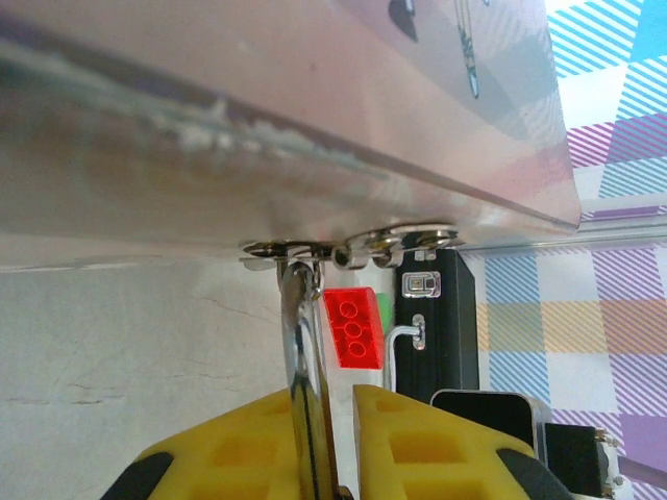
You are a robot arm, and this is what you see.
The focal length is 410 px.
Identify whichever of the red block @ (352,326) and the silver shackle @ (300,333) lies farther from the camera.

the red block

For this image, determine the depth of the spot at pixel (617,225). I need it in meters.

0.683 meters

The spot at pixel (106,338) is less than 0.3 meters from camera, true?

yes

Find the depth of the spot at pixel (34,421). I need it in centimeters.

11.2 centimeters

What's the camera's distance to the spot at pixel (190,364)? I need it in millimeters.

166 millimeters

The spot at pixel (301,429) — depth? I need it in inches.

2.5 inches

